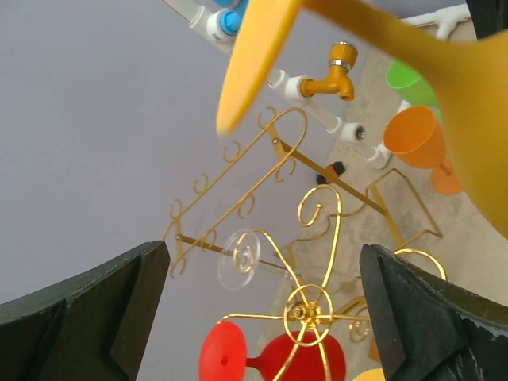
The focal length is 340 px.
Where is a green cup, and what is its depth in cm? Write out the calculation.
Position in the image: (405, 79)
Endpoints: (389, 66), (432, 105)
Size in the image = sqrt((432 - 389)**2 + (105 - 66)**2) = 58 px
True size ~ 10.2 cm
Distance from the camera = focal length * true size / size in the image = 340 * 10.2 / 58 = 59.8 cm
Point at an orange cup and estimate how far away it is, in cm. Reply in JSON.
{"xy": [414, 132], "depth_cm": 55.1}
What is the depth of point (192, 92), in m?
0.642
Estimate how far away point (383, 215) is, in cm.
62.2
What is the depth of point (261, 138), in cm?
74.7
